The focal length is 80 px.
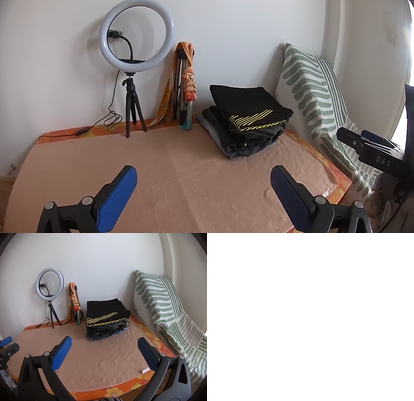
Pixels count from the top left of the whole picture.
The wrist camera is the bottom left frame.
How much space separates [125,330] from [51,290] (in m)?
0.66

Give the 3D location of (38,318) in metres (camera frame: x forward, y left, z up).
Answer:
(0.598, 0.662, -0.033)

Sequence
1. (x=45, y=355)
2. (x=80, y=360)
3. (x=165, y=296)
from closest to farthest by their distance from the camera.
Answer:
1. (x=45, y=355)
2. (x=80, y=360)
3. (x=165, y=296)

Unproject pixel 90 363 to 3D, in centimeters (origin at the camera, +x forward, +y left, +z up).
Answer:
(31.2, 6.1, -22.1)

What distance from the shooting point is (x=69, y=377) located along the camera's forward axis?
0.24m

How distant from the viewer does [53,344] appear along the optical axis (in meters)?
0.41

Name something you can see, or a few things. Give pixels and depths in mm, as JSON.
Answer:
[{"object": "green-striped white cushion", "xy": [161, 305], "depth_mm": 522}]

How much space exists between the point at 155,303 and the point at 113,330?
37.5 cm

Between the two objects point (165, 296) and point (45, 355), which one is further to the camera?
point (165, 296)

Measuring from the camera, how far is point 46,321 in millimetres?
637

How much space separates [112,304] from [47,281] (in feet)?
1.85

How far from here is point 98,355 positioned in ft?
1.18

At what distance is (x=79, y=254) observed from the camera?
46.7cm

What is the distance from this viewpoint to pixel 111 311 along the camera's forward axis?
0.47 meters

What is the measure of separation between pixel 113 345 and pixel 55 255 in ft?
2.56

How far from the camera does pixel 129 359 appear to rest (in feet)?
1.05

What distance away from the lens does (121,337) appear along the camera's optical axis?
1.518 ft

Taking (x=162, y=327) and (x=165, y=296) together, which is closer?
(x=162, y=327)
